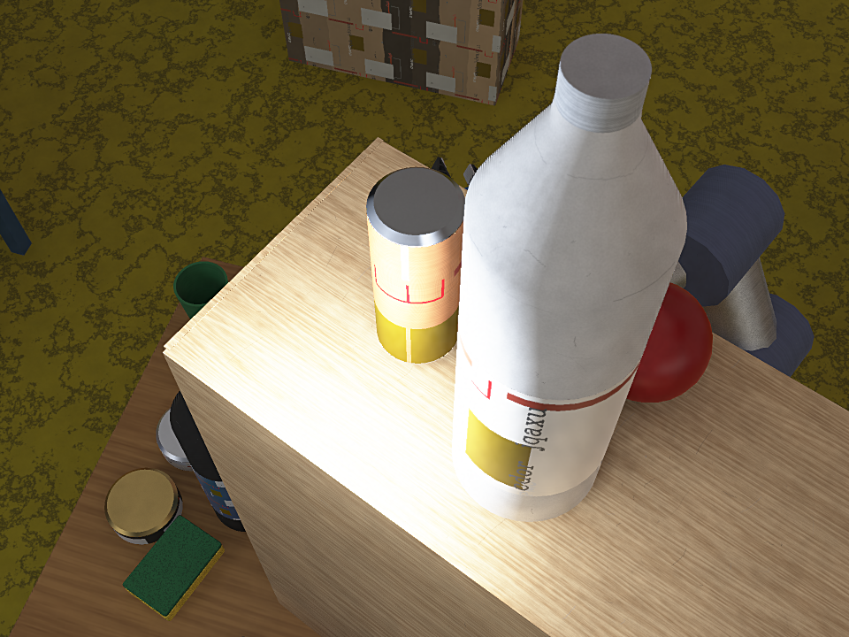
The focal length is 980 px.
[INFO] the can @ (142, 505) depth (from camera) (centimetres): 114.0
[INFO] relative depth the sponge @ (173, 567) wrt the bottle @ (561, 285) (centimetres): 74.7
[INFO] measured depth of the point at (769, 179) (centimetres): 261.6
